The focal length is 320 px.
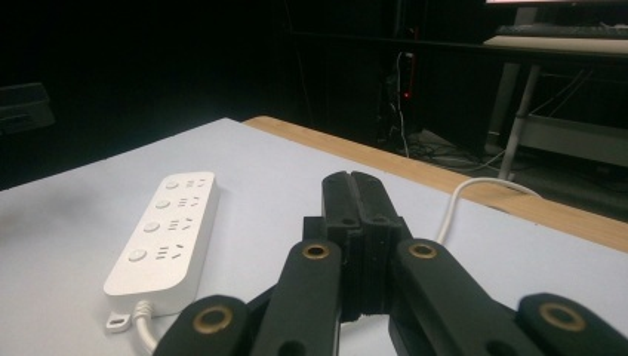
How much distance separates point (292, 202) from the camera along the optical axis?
0.43 metres

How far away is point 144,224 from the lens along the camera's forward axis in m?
0.34

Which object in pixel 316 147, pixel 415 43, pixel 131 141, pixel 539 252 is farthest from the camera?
pixel 415 43

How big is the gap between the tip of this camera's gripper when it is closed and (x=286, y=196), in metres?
0.33

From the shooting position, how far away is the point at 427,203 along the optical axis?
417 mm

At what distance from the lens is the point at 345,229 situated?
78mm

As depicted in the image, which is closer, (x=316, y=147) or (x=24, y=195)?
(x=24, y=195)

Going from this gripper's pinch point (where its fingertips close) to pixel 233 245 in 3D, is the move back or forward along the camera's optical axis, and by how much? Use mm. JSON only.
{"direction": "forward", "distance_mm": 243}

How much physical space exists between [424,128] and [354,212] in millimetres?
2383

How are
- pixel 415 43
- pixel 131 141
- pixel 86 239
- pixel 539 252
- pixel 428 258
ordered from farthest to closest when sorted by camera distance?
pixel 415 43 → pixel 131 141 → pixel 86 239 → pixel 539 252 → pixel 428 258

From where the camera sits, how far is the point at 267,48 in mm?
1349

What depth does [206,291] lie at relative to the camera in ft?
0.98

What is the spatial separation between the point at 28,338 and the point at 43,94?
277 mm

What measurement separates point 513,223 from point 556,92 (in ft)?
5.68

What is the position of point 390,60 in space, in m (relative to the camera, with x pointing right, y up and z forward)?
(0.485, 0.745, 2.035)

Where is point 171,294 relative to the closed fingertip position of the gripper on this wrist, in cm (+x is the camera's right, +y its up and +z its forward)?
(-12.8, -9.1, 15.6)

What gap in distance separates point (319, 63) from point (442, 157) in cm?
102.5

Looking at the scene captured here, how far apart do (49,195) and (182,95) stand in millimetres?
624

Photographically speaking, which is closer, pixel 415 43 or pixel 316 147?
pixel 316 147

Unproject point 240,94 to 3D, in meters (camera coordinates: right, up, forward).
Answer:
(-0.283, 0.323, 1.246)

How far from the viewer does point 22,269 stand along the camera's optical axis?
1.084ft

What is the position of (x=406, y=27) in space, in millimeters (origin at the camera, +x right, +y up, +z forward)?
(596, 964, 2057)

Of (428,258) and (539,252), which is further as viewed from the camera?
(539,252)

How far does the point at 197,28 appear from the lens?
1000 mm

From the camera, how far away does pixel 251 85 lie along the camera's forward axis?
1294 mm

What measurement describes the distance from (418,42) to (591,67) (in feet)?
1.61

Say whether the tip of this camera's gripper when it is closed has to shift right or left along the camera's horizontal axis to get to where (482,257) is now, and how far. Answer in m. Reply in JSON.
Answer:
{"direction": "right", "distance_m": 0.166}
